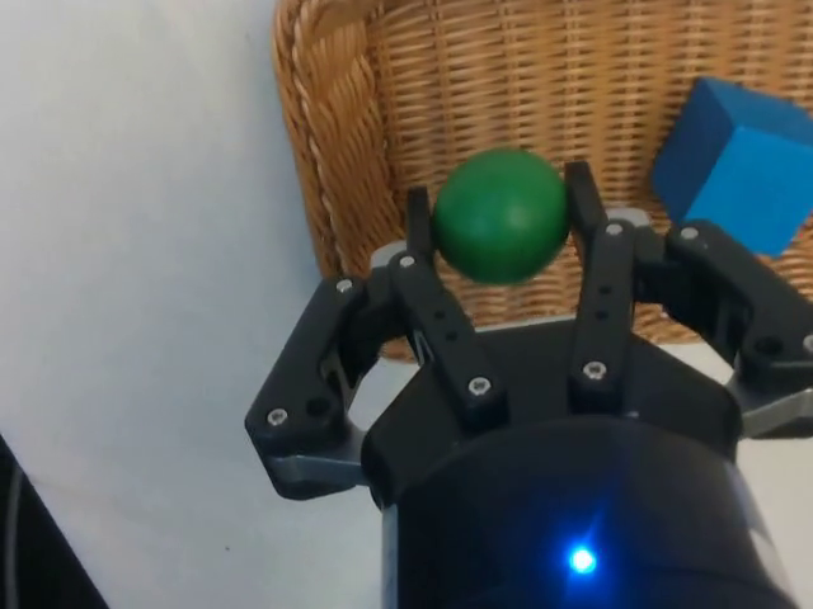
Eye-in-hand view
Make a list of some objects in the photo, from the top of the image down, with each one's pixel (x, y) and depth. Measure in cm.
brown wicker basket: [381, 99], 34.5 cm
blue cube: [738, 159], 30.4 cm

